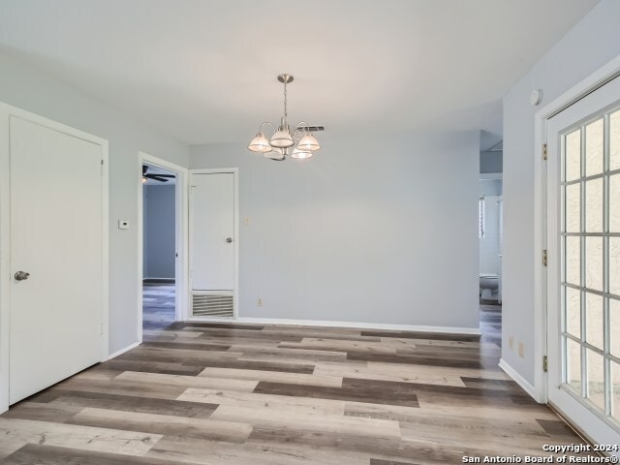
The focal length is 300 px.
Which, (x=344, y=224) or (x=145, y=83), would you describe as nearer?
(x=145, y=83)

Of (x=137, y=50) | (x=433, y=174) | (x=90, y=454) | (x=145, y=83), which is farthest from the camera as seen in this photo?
(x=433, y=174)

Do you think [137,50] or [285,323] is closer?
[137,50]

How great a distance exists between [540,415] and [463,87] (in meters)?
2.64

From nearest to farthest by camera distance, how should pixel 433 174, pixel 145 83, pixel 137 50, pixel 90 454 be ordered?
pixel 90 454, pixel 137 50, pixel 145 83, pixel 433 174

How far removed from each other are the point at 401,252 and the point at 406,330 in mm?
1024

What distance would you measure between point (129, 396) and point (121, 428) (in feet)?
1.40

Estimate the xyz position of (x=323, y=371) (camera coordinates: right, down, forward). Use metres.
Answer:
(0.12, 1.29, 2.76)

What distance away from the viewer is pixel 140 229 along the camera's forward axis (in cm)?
345

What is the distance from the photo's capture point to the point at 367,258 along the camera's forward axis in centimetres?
400

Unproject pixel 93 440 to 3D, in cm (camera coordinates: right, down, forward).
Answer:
(-134, 129, 185)

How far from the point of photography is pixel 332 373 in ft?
8.93

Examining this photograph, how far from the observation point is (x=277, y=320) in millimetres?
4223

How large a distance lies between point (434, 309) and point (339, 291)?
1.24 metres

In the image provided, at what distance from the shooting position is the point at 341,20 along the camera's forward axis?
71.1 inches

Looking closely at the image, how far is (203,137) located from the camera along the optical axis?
4.09m

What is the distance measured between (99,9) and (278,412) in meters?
2.79

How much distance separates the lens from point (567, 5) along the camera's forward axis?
5.52 ft

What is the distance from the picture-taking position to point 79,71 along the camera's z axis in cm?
238

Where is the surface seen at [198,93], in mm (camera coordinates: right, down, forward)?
(-1049, -1303, 2793)

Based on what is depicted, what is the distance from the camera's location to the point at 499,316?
4.62m

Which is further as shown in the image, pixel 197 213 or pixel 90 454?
pixel 197 213

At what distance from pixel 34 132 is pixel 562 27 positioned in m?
3.79
